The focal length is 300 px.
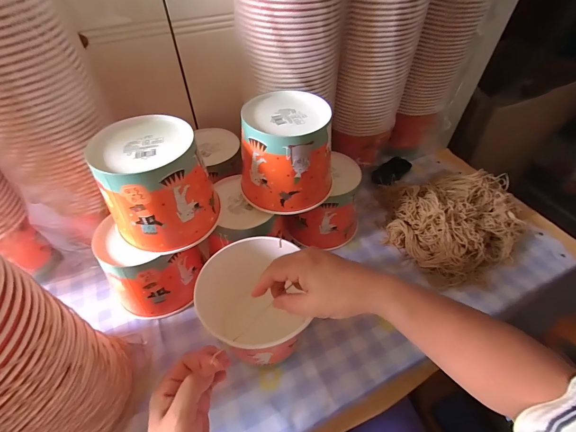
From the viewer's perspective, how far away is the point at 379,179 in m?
0.705

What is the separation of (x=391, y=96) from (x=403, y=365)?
0.473m

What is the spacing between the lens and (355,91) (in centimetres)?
57.1

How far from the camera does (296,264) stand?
298 mm

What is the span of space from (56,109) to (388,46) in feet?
1.642

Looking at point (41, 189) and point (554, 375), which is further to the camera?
point (41, 189)

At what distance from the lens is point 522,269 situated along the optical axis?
0.566 metres

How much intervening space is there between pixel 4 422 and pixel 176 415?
144 millimetres

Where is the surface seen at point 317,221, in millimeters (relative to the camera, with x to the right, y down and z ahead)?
(55, 10, 555)

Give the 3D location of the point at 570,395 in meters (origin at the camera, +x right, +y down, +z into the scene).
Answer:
(0.241, 0.153, 0.253)

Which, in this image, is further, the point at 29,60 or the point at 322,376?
the point at 322,376

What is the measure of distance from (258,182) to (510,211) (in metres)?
0.521

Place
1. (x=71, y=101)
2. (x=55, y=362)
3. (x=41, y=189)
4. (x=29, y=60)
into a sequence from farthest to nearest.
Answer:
1. (x=41, y=189)
2. (x=71, y=101)
3. (x=29, y=60)
4. (x=55, y=362)

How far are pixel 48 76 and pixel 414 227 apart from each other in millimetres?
609

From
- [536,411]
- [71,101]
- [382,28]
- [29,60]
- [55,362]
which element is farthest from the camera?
[382,28]

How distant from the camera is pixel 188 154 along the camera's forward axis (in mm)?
381

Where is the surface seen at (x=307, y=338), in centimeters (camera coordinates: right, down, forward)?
(3.2, 19.7, 47.7)

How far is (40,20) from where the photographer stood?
0.330 meters

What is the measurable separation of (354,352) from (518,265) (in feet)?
1.227

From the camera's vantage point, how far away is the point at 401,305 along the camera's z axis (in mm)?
281

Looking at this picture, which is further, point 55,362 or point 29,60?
point 29,60

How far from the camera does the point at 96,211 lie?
0.491 m

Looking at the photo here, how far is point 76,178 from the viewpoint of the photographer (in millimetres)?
437
